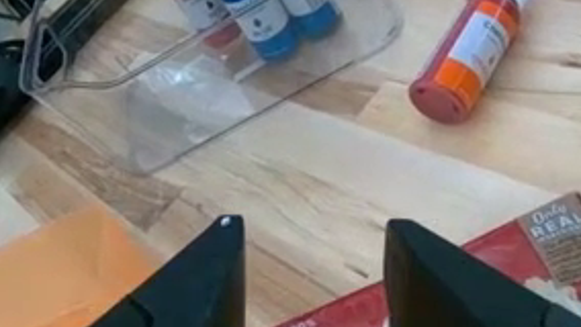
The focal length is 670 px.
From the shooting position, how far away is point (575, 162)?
33.7cm

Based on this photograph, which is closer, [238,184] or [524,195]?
[524,195]

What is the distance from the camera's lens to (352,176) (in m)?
0.399

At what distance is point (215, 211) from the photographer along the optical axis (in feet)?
1.428

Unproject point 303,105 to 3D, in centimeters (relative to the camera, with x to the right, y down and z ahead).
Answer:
(0.9, -4.1, 46.1)

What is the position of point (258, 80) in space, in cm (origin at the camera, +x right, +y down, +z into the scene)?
(-2.4, -6.3, 50.1)

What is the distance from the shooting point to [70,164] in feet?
1.816

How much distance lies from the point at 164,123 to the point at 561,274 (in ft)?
1.063

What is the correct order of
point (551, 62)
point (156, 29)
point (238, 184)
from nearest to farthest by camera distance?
1. point (551, 62)
2. point (238, 184)
3. point (156, 29)

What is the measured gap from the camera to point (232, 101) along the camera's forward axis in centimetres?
49.9

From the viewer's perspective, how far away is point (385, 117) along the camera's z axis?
16.37 inches

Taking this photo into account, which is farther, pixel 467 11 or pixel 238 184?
pixel 238 184

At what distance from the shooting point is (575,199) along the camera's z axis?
308 mm

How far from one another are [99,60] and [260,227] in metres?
0.320

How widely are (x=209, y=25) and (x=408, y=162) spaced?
19.8 centimetres

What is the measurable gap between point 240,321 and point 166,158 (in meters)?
0.402

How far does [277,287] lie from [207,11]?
0.725 feet

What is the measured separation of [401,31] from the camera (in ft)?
1.508

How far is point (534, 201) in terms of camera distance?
33.4 cm

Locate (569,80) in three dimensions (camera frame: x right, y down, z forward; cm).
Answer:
(15.1, -4.6, 37.0)

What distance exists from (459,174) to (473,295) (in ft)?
0.962

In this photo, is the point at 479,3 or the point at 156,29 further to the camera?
the point at 156,29

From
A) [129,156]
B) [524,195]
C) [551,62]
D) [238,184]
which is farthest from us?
[129,156]
